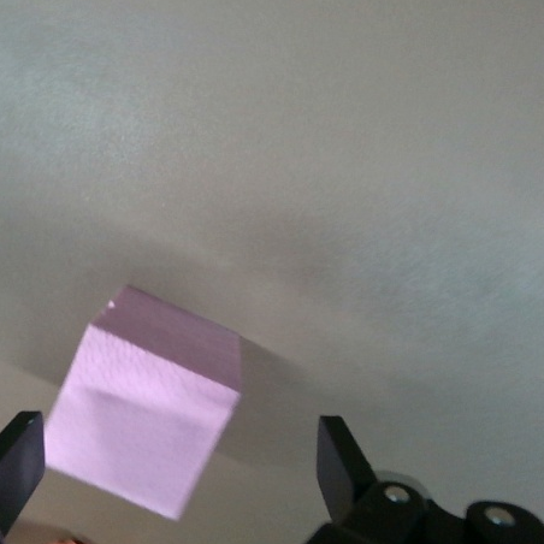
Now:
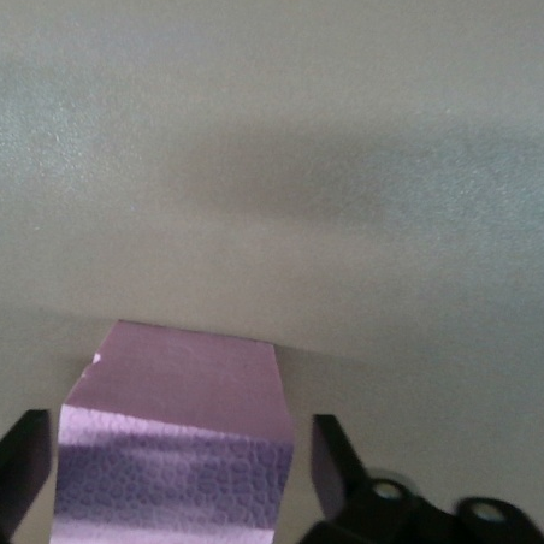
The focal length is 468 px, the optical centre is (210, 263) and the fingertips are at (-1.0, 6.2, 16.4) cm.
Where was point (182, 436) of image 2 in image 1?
[166, 368]
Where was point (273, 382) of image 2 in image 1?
[234, 356]
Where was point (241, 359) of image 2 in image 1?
[213, 336]
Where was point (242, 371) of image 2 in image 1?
[213, 343]
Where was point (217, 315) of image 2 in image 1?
[202, 302]
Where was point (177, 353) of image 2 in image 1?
[168, 318]
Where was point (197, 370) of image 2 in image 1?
[181, 332]
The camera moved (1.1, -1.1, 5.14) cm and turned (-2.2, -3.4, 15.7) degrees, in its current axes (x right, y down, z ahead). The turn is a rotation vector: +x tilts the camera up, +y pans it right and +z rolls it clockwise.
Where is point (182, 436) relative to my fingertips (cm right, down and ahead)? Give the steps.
Same point in image 1: (166, 368)
Lens distortion: small
With the camera's turn undone = (166, 368) rotated by (2.2, 3.4, -15.7) degrees = (221, 353)
Parallax in y = 353 - 436 = -83 px
Pixels from centre = 353 - 263 = 90 px
Depth = (focal length × move down - pixels from centre × move ahead) / parallax = (468 × (-1.1) - 90 × 5.14) / (-83) = (-514.8 - 462.6) / (-83) = -977.4 / (-83) = 11.8 cm
Right of the camera = (x - centre x) × depth / focal length = (182 - 210) × 11.8 / 468 = -0.7 cm
Down from the camera = (y - centre y) × depth / focal length = (436 - 263) × 11.8 / 468 = 4.4 cm
From the fingertips = (right, down, depth) - fingertips = (-0.7, 4.4, 11.8) - (-1.0, 6.2, 16.4) = (0.3, -1.8, -4.6) cm
Between the fingers? no
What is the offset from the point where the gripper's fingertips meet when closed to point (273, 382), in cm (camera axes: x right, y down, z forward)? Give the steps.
Same point in image 1: (234, 356)
Lens distortion: small
With the camera's turn undone = (234, 356) rotated by (2.2, 3.4, -15.7) degrees = (283, 324)
Parallax in y = 324 - 382 = -58 px
Pixels from centre = 324 - 263 = 61 px
Depth = (focal length × move down - pixels from centre × move ahead) / parallax = (468 × (-1.1) - 61 × 5.14) / (-58) = (-514.8 - 313.54) / (-58) = -828.34 / (-58) = 14.3 cm
Right of the camera = (x - centre x) × depth / focal length = (273 - 210) × 14.3 / 468 = 1.9 cm
Down from the camera = (y - centre y) × depth / focal length = (382 - 263) × 14.3 / 468 = 3.6 cm
From the fingertips = (right, down, depth) - fingertips = (1.9, 3.6, 14.3) - (-1.0, 6.2, 16.4) = (2.9, -2.6, -2.1) cm
Between the fingers? no
